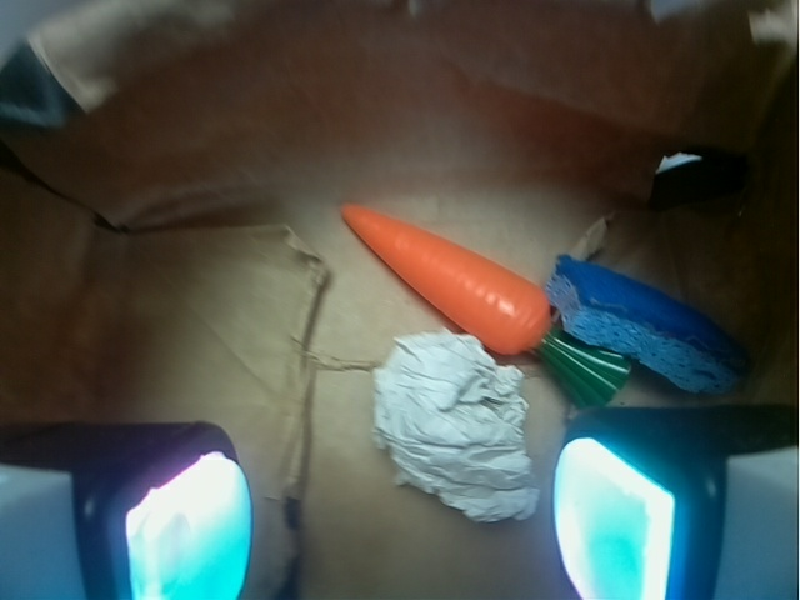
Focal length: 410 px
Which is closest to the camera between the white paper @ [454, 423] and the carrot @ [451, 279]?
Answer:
white paper
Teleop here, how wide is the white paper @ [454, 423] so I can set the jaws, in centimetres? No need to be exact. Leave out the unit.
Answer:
5
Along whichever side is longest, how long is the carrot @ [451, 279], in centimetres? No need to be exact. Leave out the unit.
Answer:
8
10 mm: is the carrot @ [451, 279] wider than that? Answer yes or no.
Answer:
yes
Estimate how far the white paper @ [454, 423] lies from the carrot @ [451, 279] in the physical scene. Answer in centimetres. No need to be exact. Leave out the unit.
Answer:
6
